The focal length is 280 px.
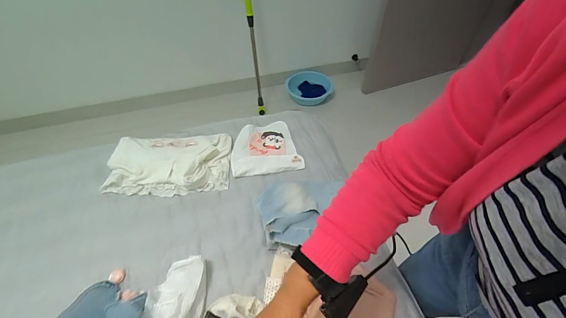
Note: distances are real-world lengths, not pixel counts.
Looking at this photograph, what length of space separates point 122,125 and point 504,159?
224.4cm

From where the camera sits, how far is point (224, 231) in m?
0.778

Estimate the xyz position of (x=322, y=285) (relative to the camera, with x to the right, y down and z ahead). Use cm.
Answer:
(4.9, 15.6, 34.7)

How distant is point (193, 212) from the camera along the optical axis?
812 mm

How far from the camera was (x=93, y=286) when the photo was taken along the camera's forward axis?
65.4 centimetres

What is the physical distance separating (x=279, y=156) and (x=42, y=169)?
77.6 centimetres

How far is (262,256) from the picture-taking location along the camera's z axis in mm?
726

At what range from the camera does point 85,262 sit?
2.376 ft

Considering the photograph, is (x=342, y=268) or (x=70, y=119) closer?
(x=342, y=268)

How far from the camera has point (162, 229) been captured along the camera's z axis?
0.771 meters

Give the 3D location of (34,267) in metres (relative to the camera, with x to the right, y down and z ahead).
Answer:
(-0.632, 0.276, 0.713)

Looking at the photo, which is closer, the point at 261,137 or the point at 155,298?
the point at 155,298

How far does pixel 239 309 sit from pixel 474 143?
0.525 metres

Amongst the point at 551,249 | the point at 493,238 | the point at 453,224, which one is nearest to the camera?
the point at 551,249

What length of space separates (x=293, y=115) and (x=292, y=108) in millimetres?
952

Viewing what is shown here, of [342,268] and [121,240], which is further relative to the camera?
[121,240]

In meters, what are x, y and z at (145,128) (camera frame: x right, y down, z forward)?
(-1.019, -0.228, 2.081)

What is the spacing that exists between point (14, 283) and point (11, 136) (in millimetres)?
1602

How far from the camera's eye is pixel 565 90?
181 mm

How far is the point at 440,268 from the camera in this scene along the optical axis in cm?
55.5

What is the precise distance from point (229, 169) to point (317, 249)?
0.591 metres

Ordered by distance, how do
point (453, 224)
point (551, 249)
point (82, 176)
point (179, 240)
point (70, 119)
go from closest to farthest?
1. point (551, 249)
2. point (453, 224)
3. point (179, 240)
4. point (82, 176)
5. point (70, 119)

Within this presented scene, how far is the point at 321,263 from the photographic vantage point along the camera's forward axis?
34.4 cm
